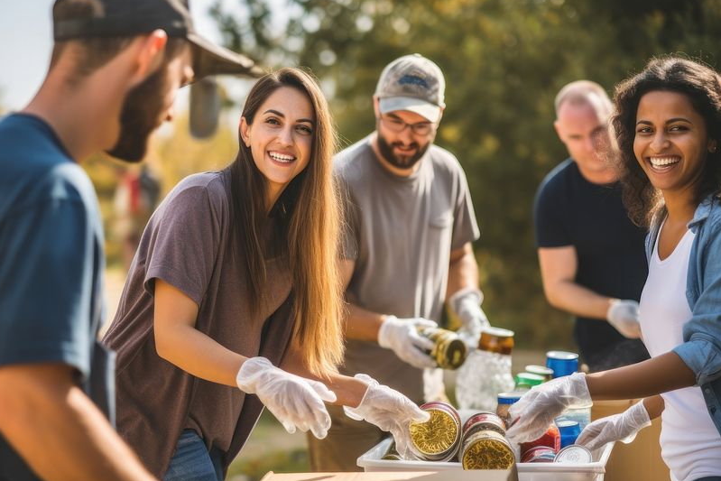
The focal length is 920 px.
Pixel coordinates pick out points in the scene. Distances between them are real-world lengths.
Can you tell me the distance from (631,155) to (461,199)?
1633 mm

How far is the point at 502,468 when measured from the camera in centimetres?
242

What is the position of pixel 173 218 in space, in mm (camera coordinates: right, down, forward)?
(-498, -58, 2450)

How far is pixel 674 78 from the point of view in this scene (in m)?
2.42

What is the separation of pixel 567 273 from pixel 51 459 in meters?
3.41

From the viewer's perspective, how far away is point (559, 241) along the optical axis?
4.42 meters

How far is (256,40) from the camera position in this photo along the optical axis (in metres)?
10.6

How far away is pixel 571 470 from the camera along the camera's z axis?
98.0 inches

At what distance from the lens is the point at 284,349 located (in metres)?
2.80

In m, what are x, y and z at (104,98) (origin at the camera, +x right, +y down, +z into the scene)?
(-0.43, -0.24, 1.54)

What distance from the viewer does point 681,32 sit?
6427 millimetres

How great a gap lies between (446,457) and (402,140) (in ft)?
5.41

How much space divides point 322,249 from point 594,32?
5.68 m

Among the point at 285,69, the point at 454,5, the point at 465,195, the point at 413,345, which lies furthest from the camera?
the point at 454,5

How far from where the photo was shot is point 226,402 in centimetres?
261

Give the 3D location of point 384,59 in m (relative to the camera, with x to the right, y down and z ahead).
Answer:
(0.29, -2.16, 10.93)

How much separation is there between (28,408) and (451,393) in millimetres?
7613

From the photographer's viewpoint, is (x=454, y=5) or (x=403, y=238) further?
(x=454, y=5)

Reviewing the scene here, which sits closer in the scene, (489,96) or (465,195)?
(465,195)

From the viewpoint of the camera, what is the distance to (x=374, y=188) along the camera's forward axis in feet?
13.0

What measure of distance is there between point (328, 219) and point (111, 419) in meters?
1.34

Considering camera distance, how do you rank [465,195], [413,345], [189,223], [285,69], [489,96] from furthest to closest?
[489,96] > [465,195] > [413,345] > [285,69] > [189,223]

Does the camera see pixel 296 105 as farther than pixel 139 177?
No
